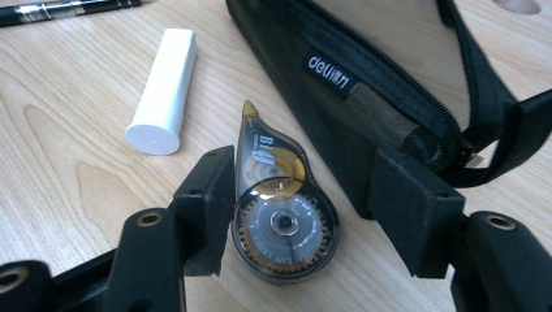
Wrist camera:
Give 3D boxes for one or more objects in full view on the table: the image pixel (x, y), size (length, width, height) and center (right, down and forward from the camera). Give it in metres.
- white eraser stick: [156, 122], [0.088, 0.025, 0.024], [-0.064, -0.042, 0.171] m

